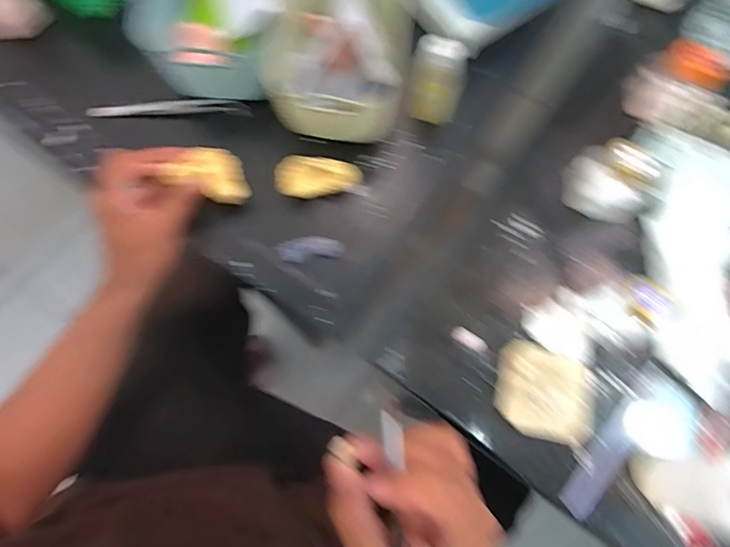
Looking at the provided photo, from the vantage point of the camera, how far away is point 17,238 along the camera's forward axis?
102.4cm

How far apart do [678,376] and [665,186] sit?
167 millimetres

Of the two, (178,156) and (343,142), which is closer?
(178,156)

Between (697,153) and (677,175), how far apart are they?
0.026 meters

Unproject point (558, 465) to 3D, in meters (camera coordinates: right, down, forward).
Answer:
(0.168, 0.165, 0.381)

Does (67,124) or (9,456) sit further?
(67,124)

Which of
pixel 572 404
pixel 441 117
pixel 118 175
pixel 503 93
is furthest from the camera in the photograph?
pixel 503 93

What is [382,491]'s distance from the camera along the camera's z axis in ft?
0.729

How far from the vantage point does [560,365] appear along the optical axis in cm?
36.7

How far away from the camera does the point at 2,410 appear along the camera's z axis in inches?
15.82

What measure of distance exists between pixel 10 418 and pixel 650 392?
0.534 meters

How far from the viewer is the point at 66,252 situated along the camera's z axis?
1131mm

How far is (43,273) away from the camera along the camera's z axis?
44.18 inches

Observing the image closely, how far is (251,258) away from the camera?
47.6 cm

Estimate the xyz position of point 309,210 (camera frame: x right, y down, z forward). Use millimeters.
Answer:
(-58, -68, 497)

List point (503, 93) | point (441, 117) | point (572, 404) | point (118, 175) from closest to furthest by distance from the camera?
point (572, 404) → point (118, 175) → point (441, 117) → point (503, 93)

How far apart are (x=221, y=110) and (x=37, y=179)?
26.44 inches

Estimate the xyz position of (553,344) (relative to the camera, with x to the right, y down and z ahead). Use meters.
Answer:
(0.164, 0.061, 0.383)

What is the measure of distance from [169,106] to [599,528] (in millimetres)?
591

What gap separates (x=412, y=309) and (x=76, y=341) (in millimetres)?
290

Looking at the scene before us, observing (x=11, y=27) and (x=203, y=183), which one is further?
(x=11, y=27)

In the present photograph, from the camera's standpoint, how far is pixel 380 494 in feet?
0.728

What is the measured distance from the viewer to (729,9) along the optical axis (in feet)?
1.502
